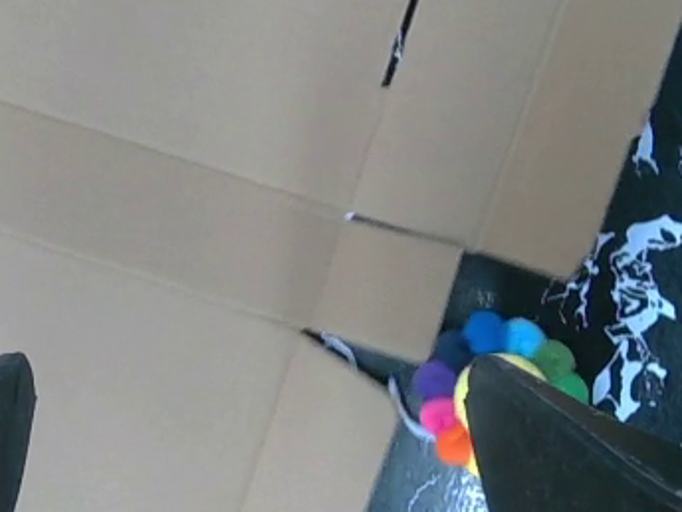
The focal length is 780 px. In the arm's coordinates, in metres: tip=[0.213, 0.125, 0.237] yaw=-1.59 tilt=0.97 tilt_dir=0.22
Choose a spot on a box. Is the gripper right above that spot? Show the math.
Box: at (96, 129)
Going straight down, the gripper lands at: (409, 339)
Gap right in the picture: about -0.137 m
Gap up in the picture: about 0.097 m
Picture right, in the arm's axes = (cos(yaw), sin(yaw)) = (cos(-1.59), sin(-1.59)) = (-0.019, -1.000)
Picture up, in the arm's axes = (-sin(yaw), cos(yaw)) = (1.000, -0.019)
Move = gap right * picture right + gap up * picture up = -0.137 * (-0.019, -1.000) + 0.097 * (1.000, -0.019) = (0.100, 0.135) m
Goal = tip + move = (0.213, 0.125) + (0.100, 0.135) = (0.313, 0.260) m
Length of the move = sqrt(0.100^2 + 0.135^2) = 0.168 m
Lined up (within 0.02 m)? 0.168 >= 0.02, so no
